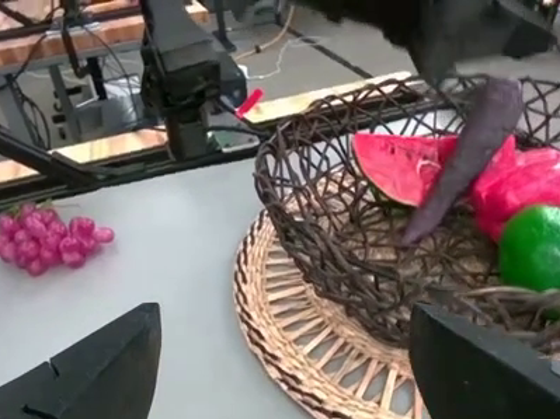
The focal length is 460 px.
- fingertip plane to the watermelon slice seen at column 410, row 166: 12.3 inches
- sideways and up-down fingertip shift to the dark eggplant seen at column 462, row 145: right 6.5 inches, up 0.1 inches
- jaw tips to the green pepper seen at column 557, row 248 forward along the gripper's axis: 6.9 inches
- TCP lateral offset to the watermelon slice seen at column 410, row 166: right 5.2 inches
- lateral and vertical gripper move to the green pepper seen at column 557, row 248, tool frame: right 7.3 inches, down 1.9 inches
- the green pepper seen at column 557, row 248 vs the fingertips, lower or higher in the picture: higher
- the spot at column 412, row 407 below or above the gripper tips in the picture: below
